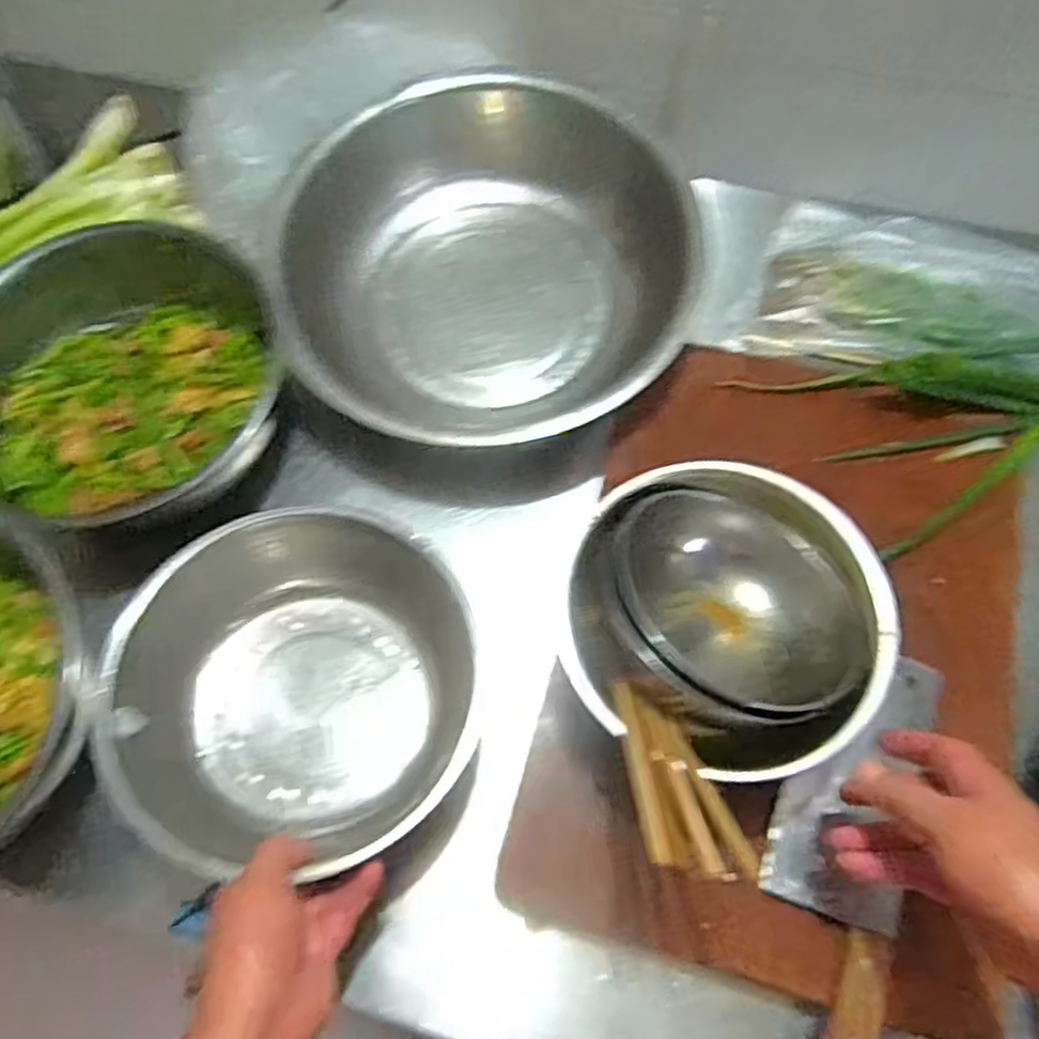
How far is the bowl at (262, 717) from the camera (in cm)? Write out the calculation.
Endpoints: (95, 695), (478, 695)
True size ≈ 27.4 cm
Apparent size = 478 - 95 = 383 px
Focal length ≈ 780 px
Distance = focal length * true size / apparent size = 780 * 27.4 / 383 = 55.8 cm
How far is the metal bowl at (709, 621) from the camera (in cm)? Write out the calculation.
Endpoints: (562, 625), (902, 625)
True size ≈ 23.0 cm
Apparent size = 902 - 562 = 340 px
Distance = focal length * true size / apparent size = 780 * 23.0 / 340 = 52.8 cm
